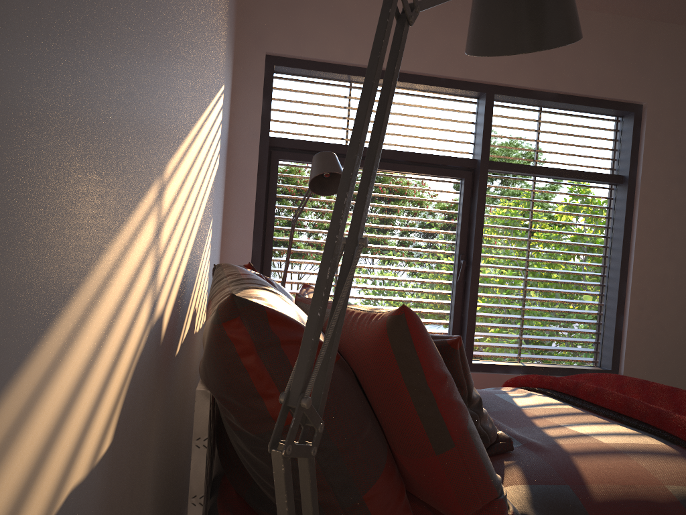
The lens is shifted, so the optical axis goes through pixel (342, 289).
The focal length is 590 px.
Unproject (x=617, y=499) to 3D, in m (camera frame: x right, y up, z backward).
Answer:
(0.70, -0.53, -1.51)

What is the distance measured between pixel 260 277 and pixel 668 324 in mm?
3558

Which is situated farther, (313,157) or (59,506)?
(313,157)

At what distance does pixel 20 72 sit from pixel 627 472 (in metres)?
1.72

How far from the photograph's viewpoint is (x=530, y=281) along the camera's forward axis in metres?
4.22

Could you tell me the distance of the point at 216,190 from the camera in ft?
9.18

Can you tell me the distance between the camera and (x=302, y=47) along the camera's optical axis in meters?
3.72

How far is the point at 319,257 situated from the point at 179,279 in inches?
99.0

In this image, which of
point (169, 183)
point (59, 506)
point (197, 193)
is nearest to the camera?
point (59, 506)

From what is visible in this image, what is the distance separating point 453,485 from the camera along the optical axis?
4.28 ft

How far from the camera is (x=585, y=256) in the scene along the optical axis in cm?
428

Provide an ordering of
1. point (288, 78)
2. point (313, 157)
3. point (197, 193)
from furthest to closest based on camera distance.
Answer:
point (288, 78)
point (313, 157)
point (197, 193)

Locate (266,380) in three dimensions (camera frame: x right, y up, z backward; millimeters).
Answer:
(-144, -170, -1117)

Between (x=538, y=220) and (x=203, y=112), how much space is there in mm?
3007

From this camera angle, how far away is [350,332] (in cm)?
137

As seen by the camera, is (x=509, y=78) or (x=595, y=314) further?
(x=595, y=314)

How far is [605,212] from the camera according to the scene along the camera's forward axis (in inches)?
169

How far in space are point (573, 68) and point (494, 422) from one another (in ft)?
9.64

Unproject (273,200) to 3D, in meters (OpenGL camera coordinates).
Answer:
(-0.45, 0.59, -3.86)

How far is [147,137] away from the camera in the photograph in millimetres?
902

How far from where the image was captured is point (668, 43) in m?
4.12

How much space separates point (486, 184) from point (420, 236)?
56 centimetres

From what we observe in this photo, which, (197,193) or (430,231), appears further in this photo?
(430,231)
